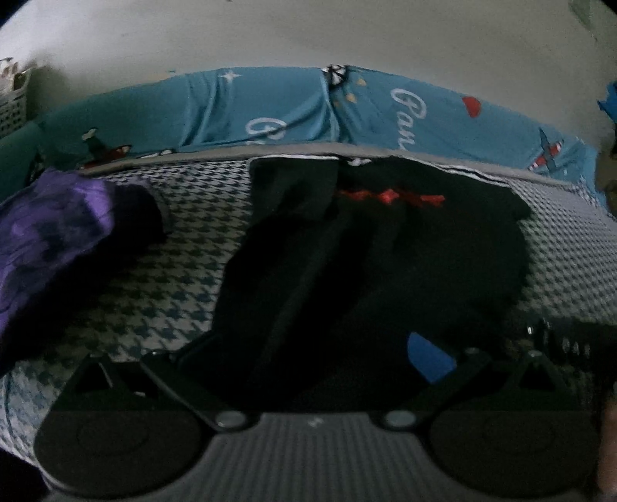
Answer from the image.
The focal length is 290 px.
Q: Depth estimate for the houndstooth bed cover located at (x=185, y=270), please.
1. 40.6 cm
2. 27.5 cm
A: 2
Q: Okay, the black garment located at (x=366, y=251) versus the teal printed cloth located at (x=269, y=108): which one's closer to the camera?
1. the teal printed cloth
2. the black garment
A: 2
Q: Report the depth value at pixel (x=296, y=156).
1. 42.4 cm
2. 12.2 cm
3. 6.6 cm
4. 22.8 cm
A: 1
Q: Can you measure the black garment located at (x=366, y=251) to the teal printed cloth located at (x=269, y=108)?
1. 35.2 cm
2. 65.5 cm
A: 1
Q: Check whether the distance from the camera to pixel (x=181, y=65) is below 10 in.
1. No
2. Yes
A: 1
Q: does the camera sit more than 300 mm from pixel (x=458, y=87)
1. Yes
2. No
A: 1
